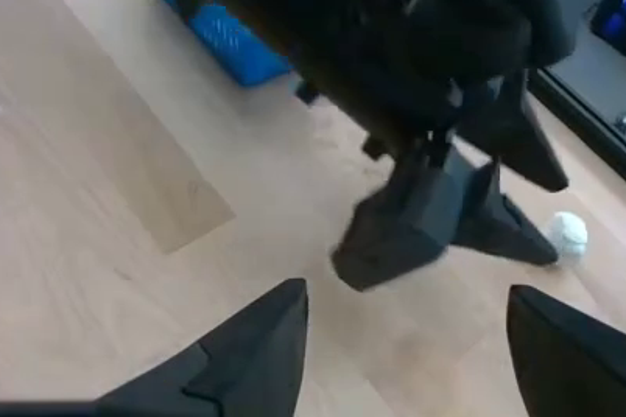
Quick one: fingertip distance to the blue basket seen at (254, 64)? 27.9cm.
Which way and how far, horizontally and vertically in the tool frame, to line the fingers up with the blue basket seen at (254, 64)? 8.7cm to the left / 3.0cm up.
